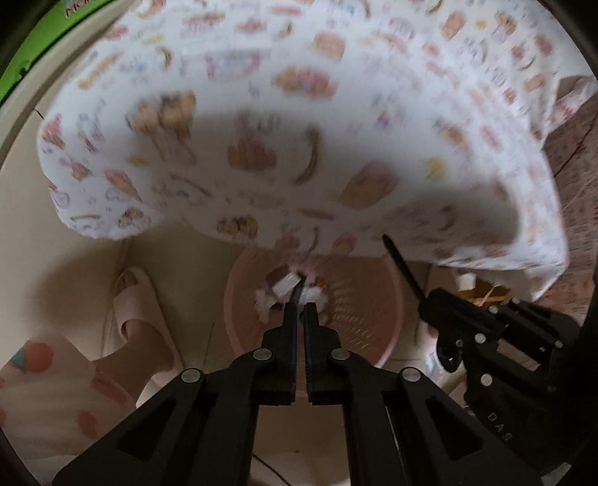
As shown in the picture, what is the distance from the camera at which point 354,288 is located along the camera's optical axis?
414 mm

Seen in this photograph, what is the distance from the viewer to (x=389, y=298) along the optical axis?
0.32 metres

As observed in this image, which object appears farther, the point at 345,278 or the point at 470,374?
the point at 345,278

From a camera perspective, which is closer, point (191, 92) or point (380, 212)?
point (191, 92)

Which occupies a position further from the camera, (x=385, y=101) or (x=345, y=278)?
(x=345, y=278)

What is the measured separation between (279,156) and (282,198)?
4.8 centimetres

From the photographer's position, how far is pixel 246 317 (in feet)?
1.11

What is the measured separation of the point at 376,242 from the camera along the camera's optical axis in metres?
0.22

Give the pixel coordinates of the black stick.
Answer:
(402, 265)

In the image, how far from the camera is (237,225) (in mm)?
193

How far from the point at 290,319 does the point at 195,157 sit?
0.293ft

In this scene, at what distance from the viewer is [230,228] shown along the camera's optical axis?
196 millimetres

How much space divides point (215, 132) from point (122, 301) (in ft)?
1.48

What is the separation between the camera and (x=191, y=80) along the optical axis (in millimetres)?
83

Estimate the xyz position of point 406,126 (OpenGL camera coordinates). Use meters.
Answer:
(0.058, 0.065, -0.100)

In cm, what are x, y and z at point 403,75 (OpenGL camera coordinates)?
(7.6, 12.5, -11.7)

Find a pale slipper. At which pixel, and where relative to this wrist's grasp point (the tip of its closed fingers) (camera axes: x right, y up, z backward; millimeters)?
(138,314), offset (-308, -92, -226)

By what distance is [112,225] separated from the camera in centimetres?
20.5

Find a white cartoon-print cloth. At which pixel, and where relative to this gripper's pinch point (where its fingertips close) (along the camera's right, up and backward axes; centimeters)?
(299, 131), offset (0.1, 8.4, 4.4)

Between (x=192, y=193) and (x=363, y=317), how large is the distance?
13.17 inches

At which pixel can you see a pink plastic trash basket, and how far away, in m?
(358, 299), 0.403 m
